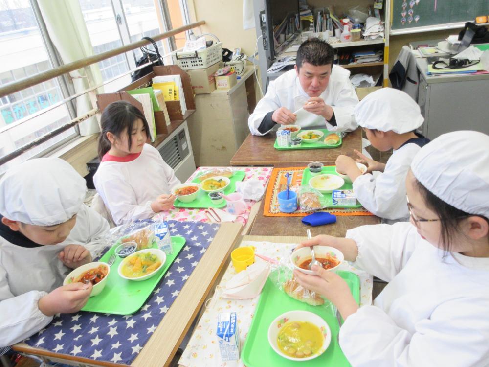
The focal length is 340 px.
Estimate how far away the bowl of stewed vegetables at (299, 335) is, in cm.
94.1
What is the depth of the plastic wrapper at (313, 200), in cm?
152.7
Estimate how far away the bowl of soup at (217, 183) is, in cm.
183.5
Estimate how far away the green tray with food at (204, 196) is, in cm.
180.8
